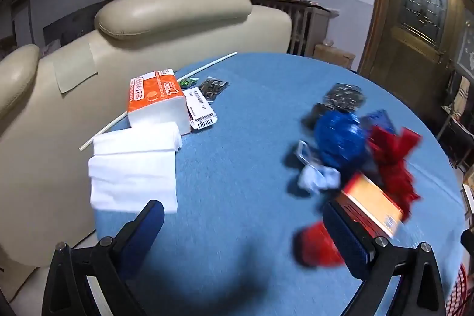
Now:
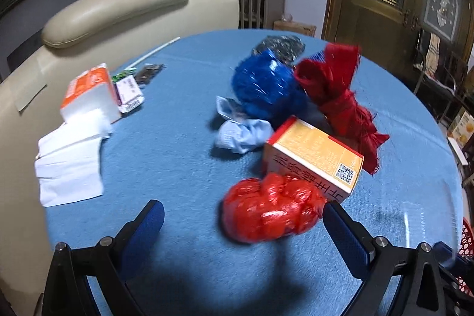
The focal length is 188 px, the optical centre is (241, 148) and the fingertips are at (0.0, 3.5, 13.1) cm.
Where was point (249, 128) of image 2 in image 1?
[323, 174]
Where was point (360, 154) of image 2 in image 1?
[400, 208]
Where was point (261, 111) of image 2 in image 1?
[335, 162]
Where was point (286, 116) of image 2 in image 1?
[353, 169]
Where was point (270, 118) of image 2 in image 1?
[340, 168]
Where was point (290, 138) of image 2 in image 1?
[358, 191]
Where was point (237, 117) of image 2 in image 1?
[313, 161]
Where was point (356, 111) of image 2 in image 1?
[405, 177]
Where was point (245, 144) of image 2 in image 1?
[320, 188]
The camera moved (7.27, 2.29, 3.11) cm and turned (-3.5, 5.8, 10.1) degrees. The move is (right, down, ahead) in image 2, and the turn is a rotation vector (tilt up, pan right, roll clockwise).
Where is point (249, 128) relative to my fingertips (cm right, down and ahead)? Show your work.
Match in image 1: (323, 174)
Lens distortion: too large to triangulate
Depth: about 18.9 cm
Right of the camera = (x - centre x) * depth / focal length = (249 - 241) * 18.9 / 188 = 0.8 cm
Down from the camera = (y - centre y) * depth / focal length = (128 - 148) * 18.9 / 188 = -2.0 cm
From the fingertips = (right, down, depth) - fingertips = (0.8, -2.0, 18.9) - (0.0, 3.5, 13.1) = (0.8, -5.5, 5.8) cm
Would the fingertips close on that exact spot? no
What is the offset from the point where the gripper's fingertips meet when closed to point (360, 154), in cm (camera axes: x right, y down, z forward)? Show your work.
Match in image 1: (400, 208)
Lens distortion: too large to triangulate
Depth: about 14.3 cm
Right of the camera: about 10.6 cm
Down from the camera: about 0.5 cm
From the fingertips = (right, down, depth) - fingertips = (10.6, 0.5, 14.3) - (0.0, 3.5, 13.1) = (10.6, -3.0, 1.2) cm
Would the fingertips close on that exact spot? no
